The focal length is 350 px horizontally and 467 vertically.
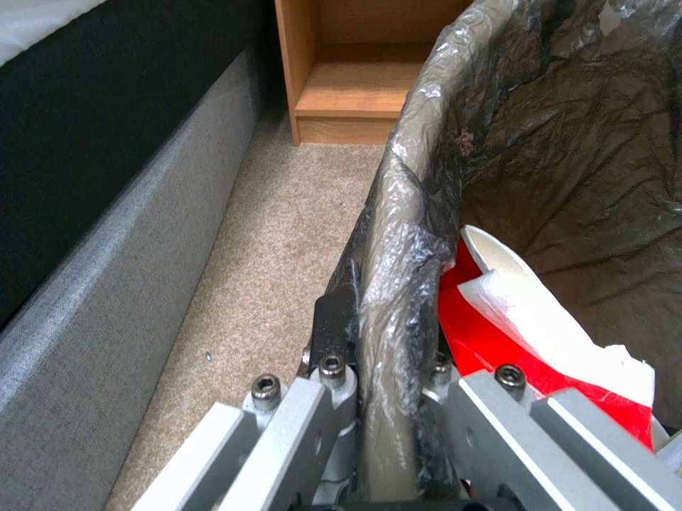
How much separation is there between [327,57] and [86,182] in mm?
668

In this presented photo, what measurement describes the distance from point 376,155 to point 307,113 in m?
0.164

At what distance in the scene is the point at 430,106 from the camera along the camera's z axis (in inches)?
5.68

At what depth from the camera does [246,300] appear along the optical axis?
54.8cm

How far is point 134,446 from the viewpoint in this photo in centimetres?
42.9

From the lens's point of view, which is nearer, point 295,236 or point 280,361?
point 280,361

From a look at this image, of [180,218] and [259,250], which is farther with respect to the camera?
[259,250]

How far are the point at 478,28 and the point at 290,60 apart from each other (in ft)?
2.042

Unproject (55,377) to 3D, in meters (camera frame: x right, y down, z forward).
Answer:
(-0.264, 0.083, 0.318)

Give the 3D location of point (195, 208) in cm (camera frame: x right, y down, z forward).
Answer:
(-22.7, -5.9, 54.3)

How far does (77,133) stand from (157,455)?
0.290 metres

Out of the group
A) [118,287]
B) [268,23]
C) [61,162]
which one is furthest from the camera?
[268,23]

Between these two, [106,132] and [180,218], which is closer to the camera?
[106,132]

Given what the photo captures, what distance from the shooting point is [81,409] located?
348 millimetres

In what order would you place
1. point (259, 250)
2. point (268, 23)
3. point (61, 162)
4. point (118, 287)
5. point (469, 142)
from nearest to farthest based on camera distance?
point (469, 142), point (61, 162), point (118, 287), point (259, 250), point (268, 23)

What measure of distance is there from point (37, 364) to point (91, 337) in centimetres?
5.6

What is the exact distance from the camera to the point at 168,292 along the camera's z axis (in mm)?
483

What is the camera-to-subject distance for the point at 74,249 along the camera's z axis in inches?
14.14

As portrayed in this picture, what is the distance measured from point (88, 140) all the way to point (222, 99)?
29.7 cm

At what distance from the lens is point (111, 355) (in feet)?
1.263

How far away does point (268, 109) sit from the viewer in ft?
2.807

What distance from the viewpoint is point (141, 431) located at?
439 mm

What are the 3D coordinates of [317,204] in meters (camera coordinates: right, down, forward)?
(-0.043, -0.077, 0.665)
